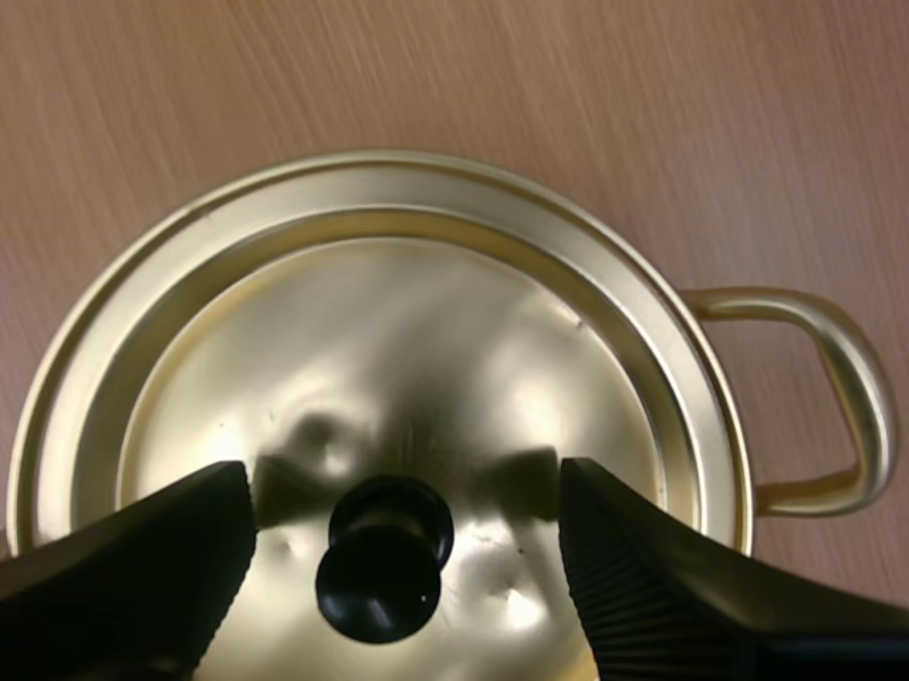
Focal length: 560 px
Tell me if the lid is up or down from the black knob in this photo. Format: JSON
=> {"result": "up"}
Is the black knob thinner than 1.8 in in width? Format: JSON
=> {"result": true}
